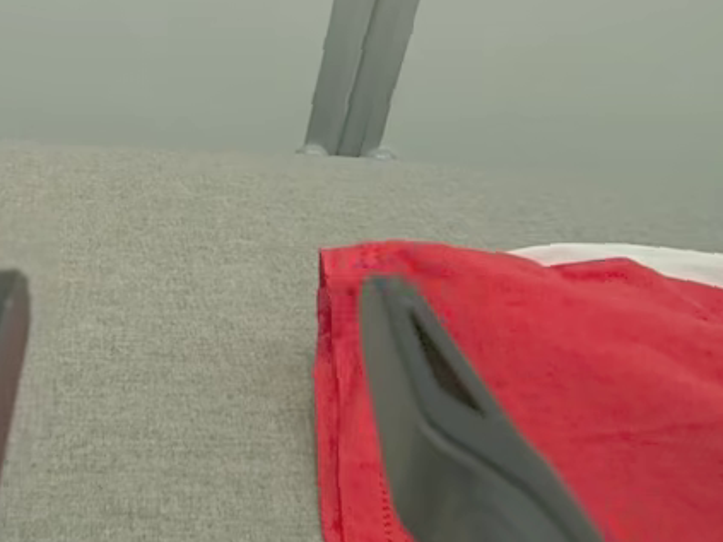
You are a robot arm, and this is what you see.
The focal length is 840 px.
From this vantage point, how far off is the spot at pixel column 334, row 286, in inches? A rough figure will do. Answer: 10in
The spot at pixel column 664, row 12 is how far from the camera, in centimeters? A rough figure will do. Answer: 82cm
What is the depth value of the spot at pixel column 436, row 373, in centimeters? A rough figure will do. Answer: 9cm
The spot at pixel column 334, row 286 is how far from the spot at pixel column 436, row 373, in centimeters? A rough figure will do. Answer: 18cm
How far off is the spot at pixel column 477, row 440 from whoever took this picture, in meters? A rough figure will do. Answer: 0.08m
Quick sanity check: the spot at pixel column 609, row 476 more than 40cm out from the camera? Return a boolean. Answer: False
